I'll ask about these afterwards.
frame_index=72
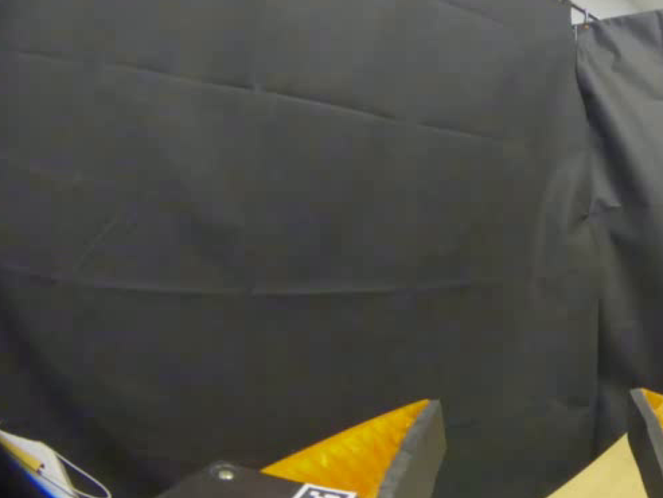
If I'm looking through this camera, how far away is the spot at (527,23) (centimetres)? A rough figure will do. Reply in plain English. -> The spot at (527,23) appears at a camera distance of 107 cm.
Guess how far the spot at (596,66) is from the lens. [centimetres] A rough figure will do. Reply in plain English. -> In this image, the depth of the spot at (596,66) is roughly 110 cm.
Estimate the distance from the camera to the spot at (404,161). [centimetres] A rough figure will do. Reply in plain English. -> The distance from the camera to the spot at (404,161) is 89 cm.
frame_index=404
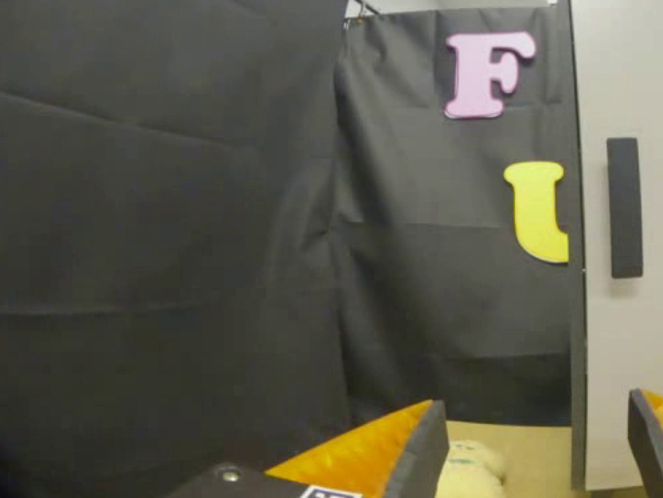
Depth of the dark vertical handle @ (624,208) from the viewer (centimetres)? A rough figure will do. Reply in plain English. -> From the lens, the dark vertical handle @ (624,208) is about 34 cm away.
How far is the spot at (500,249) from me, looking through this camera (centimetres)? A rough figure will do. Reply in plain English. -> The spot at (500,249) is at a depth of 106 cm.
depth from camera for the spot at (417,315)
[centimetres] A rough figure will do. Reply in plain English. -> From the lens, the spot at (417,315) is about 114 cm away.
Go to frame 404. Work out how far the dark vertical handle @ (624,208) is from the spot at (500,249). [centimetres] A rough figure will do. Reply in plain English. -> Measured in 3D, the distance from the dark vertical handle @ (624,208) to the spot at (500,249) is 74 cm.
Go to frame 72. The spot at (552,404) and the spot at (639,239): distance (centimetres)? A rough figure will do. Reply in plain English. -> Straight-line distance, the spot at (552,404) to the spot at (639,239): 60 cm.
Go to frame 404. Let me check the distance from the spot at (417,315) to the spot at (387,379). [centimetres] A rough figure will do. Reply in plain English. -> Measured in 3D, the distance from the spot at (417,315) to the spot at (387,379) is 24 cm.
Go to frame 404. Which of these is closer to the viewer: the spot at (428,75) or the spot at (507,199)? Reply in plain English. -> Of the spot at (428,75) and the spot at (507,199), nearest the camera position is the spot at (507,199).
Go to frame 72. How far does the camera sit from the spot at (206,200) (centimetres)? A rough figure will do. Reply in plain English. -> The spot at (206,200) lies at roughly 72 cm from the camera.
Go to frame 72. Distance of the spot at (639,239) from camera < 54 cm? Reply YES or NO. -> NO
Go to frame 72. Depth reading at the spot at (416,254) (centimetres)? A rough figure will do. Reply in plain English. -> From where the picture was taken, the spot at (416,254) is about 90 cm away.
